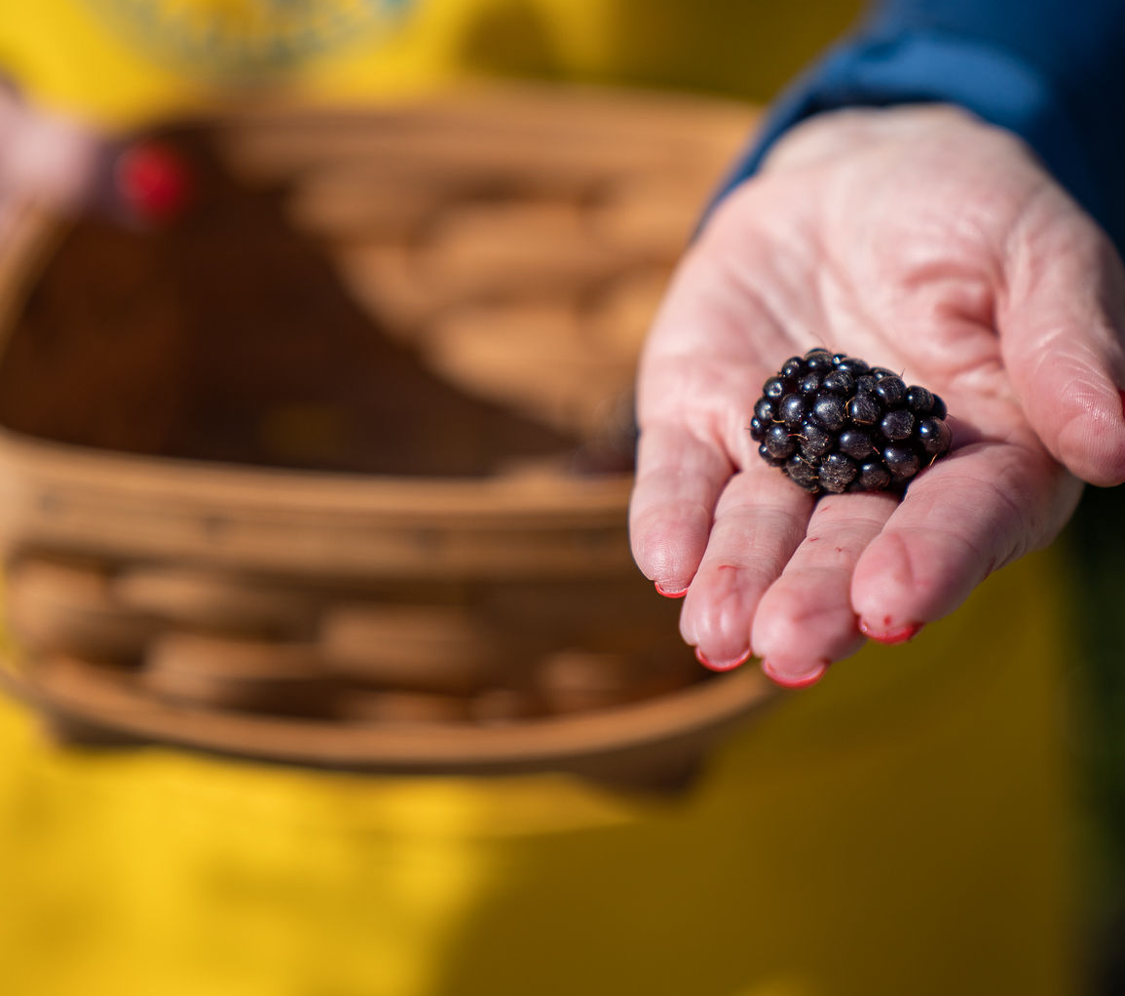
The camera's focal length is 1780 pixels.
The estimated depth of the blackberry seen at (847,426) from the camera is 11.0 inches.
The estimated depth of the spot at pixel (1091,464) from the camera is 10.2 inches.
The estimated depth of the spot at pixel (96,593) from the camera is 13.3 inches.
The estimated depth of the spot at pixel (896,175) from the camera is 12.7 inches.
